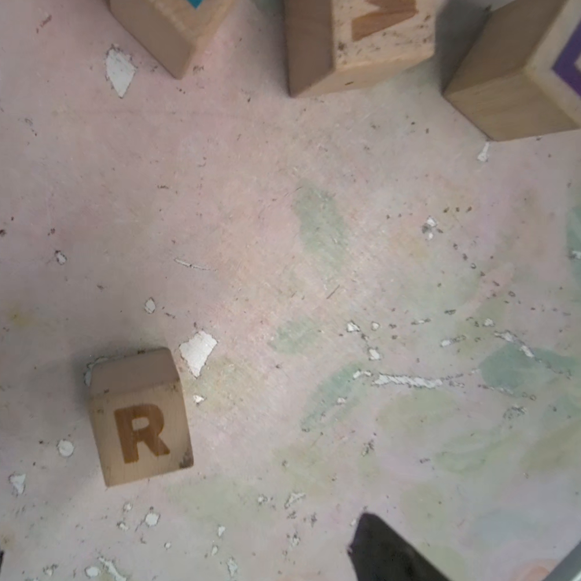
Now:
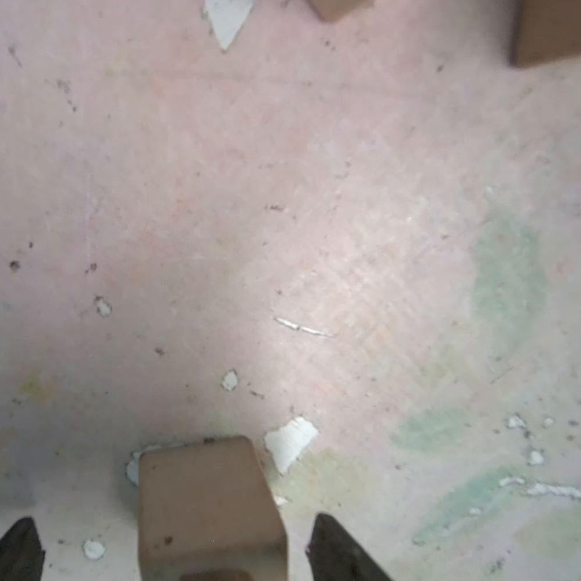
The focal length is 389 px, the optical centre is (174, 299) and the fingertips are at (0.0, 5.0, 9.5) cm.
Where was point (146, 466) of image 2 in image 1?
[97, 369]
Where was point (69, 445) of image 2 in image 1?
[43, 361]
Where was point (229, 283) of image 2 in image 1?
[141, 237]
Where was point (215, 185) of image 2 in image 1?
[125, 175]
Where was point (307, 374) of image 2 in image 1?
[201, 298]
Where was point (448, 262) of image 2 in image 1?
[280, 216]
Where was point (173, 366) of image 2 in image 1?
[110, 297]
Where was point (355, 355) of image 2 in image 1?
[231, 282]
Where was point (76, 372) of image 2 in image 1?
[45, 305]
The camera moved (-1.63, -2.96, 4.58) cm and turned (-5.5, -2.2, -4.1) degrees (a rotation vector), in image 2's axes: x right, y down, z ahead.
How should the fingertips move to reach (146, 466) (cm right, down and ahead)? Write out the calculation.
Match in image 1: (97, 369)
Lens distortion: small
Without the rotation = (97, 369) rotated by (5.5, 2.2, 4.1) degrees = (110, 326)
Parallax in y = 326 - 466 = -140 px
Pixels from centre = 326 - 299 = 27 px
Depth = (focal length * move down - pixels from centre * move ahead) / parallax = (389 * (-2.96) - 27 * 4.58) / (-140) = (-1151.44 - 123.66) / (-140) = -1275.1 / (-140) = 9.1 cm
Right of the camera ~ -0.6 cm
Down from the camera ~ 3.6 cm
From the fingertips = (right, down, depth) - fingertips = (-0.6, 3.6, 9.1) - (0.0, 5.0, 9.5) = (-0.6, -1.4, -0.4) cm
If I closed now, would that point be between the fingertips? maybe
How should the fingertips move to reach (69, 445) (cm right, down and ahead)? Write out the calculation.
Match in image 1: (43, 361)
Lens distortion: small
Without the rotation = (43, 361) rotated by (5.5, 2.2, 4.1) degrees = (58, 314)
Parallax in y = 314 - 445 = -131 px
Pixels from centre = 314 - 299 = 15 px
Depth = (focal length * move down - pixels from centre * move ahead) / parallax = (389 * (-2.96) - 15 * 4.58) / (-131) = (-1151.44 - 68.7) / (-131) = -1220.14 / (-131) = 9.3 cm
Right of the camera ~ -2.5 cm
Down from the camera ~ 3.3 cm
From the fingertips = (right, down, depth) - fingertips = (-2.5, 3.3, 9.3) - (0.0, 5.0, 9.5) = (-2.5, -1.7, -0.2) cm
If I closed now, would that point be between the fingertips? maybe
